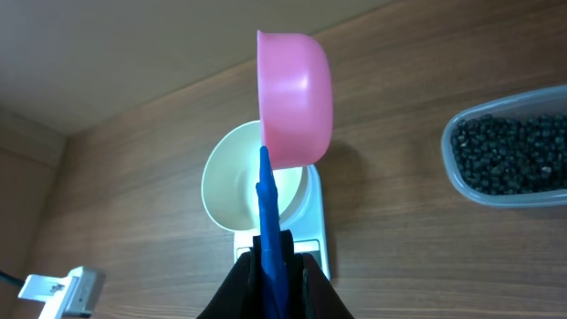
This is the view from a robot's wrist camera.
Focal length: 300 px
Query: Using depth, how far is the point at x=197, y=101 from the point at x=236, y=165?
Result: about 286 mm
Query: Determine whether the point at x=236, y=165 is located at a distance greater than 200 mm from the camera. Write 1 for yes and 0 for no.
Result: 1
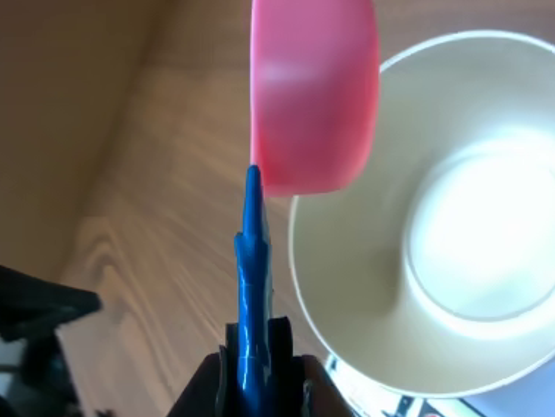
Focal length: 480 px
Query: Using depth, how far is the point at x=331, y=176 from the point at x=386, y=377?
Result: about 121 mm
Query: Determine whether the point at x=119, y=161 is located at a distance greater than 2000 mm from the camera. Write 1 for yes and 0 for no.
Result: 0
